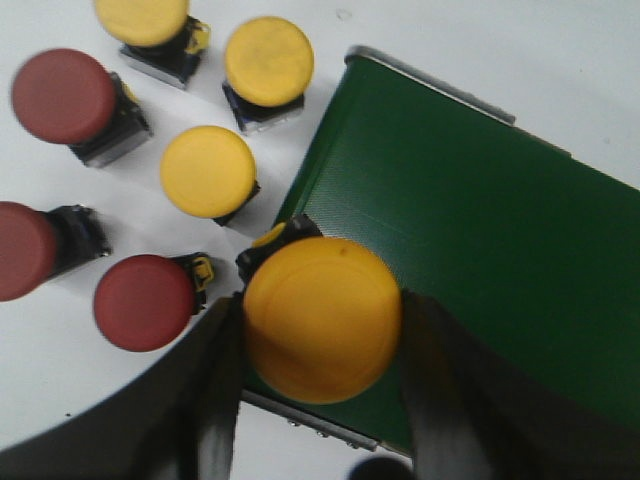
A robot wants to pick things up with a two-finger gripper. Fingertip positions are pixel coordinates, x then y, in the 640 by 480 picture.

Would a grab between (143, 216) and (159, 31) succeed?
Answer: No

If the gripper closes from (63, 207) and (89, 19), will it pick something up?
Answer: Yes

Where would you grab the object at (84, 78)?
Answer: [[42, 167], [129, 60]]

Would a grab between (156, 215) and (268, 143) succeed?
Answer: Yes

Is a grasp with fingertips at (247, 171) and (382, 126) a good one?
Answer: No

